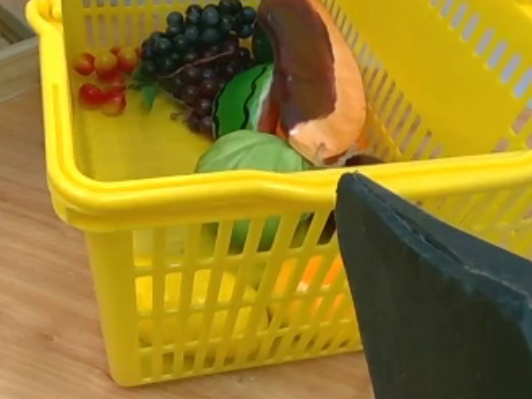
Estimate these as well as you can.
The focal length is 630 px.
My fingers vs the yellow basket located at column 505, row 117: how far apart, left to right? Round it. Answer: Maybe 23 centimeters right.
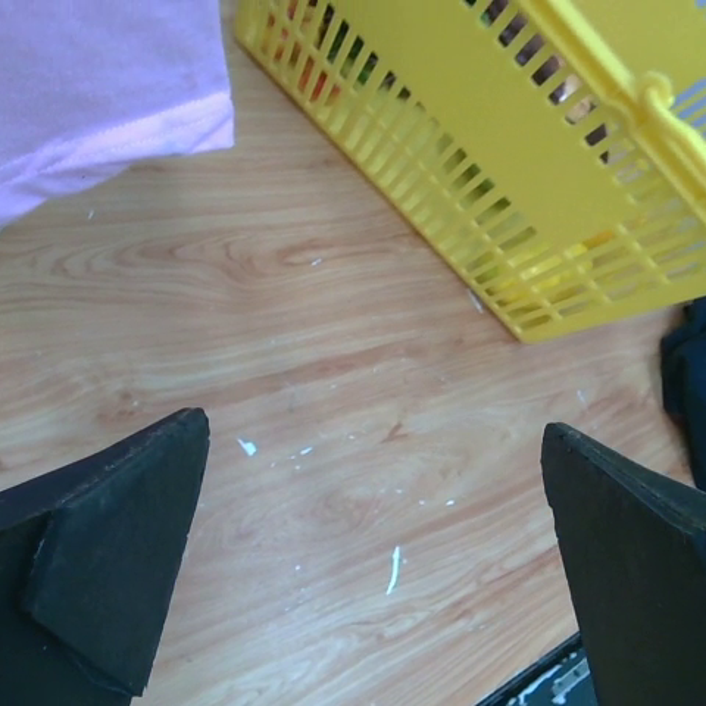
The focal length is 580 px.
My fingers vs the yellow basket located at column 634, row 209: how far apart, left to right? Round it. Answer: Maybe 16 centimeters right.
